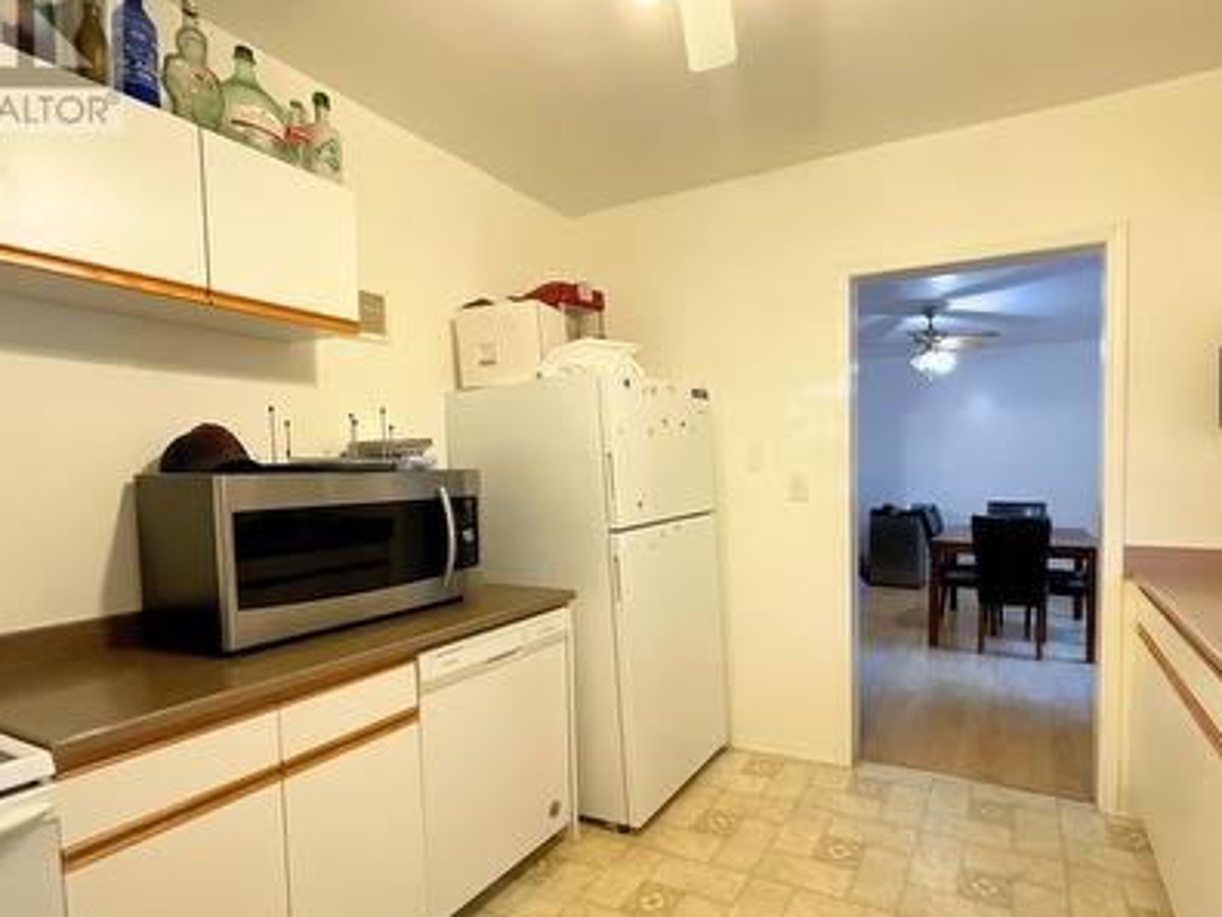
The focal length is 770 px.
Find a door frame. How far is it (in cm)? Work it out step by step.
Pixel: (1109, 470)
Edge pixels: (1004, 242), (1103, 804)
Size in the image = sqrt((1103 - 1004)^2 + (804 - 242)^2) = 571 px
True size: about 212.7 cm
Depth = focal length * true size / size in the image = 770 * 212.7 / 571 = 286.8 cm
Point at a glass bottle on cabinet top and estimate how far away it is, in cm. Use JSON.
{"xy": [26, 4], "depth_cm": 169.3}
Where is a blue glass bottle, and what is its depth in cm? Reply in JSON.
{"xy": [134, 47], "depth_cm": 185.7}
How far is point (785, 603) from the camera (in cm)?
343.0
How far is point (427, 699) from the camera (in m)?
2.15
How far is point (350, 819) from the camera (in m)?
1.95
